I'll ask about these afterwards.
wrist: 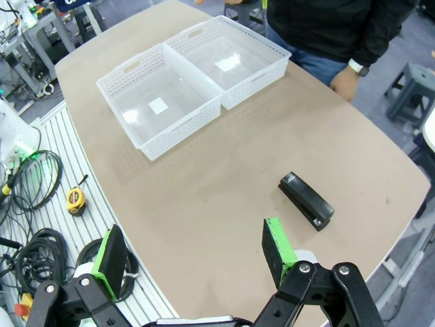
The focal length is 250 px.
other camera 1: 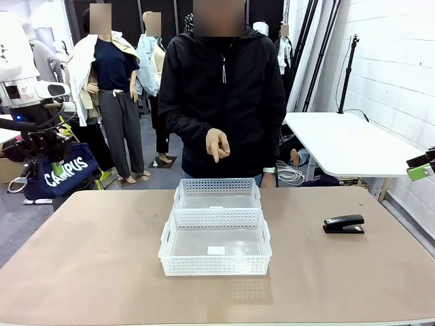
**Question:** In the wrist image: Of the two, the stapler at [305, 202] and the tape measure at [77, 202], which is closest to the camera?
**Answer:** stapler

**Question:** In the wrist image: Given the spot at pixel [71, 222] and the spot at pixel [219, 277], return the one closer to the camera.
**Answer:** spot at pixel [219, 277]

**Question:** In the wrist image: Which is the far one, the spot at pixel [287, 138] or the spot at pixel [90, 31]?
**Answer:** spot at pixel [90, 31]

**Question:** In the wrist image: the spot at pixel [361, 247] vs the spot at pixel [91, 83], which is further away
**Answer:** spot at pixel [91, 83]

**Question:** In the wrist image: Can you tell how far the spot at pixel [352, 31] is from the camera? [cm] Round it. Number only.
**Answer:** 51

